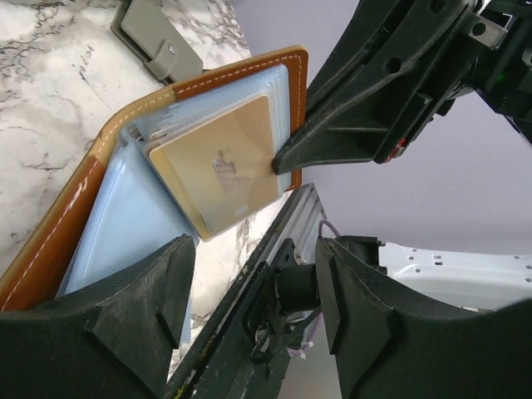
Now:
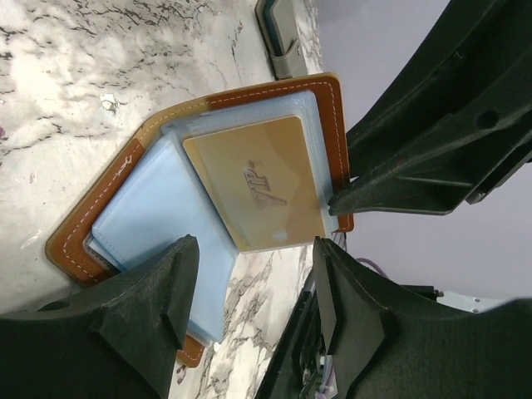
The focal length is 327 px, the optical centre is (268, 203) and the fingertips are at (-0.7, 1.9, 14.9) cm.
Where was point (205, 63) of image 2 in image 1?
[42, 98]
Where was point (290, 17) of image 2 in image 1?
[155, 21]
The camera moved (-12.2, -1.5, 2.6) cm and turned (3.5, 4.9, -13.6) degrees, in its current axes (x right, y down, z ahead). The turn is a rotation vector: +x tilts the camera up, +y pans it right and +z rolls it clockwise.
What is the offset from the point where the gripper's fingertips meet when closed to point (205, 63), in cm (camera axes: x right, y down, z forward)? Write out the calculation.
Match in image 1: (42, 98)
Lens distortion: small
Without the rotation = (42, 98) rotated by (-3.5, -4.9, 13.6) degrees = (35, 59)
Disparity in x = 35 - 205 = -170 px
Pixels from centre = 35 - 268 = -233 px
Depth = (focal length * move right - pixels from centre * move ahead) / disparity = (327 * (-12.2) - (-233) * 2.6) / (-170) = (-3989.4 - (-605.8)) / (-170) = -3383.6 / (-170) = 19.9 cm
Right of the camera = (x - centre x) * depth / focal length = (205 - 268) * 19.9 / 327 = -3.8 cm
Down from the camera = (y - centre y) * depth / focal length = (63 - 203) * 19.9 / 327 = -8.5 cm
Offset = (right, down, depth) - fingertips = (-3.8, -8.5, 19.9) - (-0.7, 1.9, 14.9) = (-3.1, -10.4, 5.0) cm
Between the fingers? no
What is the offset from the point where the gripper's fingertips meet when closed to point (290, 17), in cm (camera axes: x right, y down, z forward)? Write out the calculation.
Match in image 1: (155, 21)
Lens distortion: small
Without the rotation = (155, 21) rotated by (-3.5, -4.9, 13.6) degrees = (171, 17)
Disparity in x = 171 - 290 = -119 px
Pixels from centre = 171 - 268 = -97 px
Depth = (focal length * move right - pixels from centre * move ahead) / disparity = (327 * (-12.2) - (-97) * 2.6) / (-119) = (-3989.4 - (-252.2)) / (-119) = -3737.2 / (-119) = 31.4 cm
Right of the camera = (x - centre x) * depth / focal length = (290 - 268) * 31.4 / 327 = 2.1 cm
Down from the camera = (y - centre y) * depth / focal length = (17 - 203) * 31.4 / 327 = -17.9 cm
Offset = (right, down, depth) - fingertips = (2.1, -17.9, 31.4) - (-0.7, 1.9, 14.9) = (2.8, -19.8, 16.5) cm
Between the fingers? no
